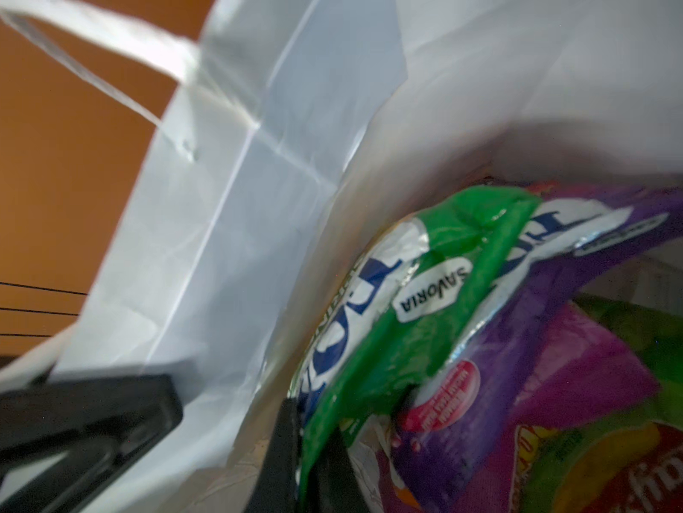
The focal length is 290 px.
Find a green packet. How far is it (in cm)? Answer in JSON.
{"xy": [410, 294], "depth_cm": 7.9}
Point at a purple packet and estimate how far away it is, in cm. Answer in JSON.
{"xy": [590, 227], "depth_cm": 7.6}
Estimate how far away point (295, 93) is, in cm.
5.8
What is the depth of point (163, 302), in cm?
6.3
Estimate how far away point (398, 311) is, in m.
0.079
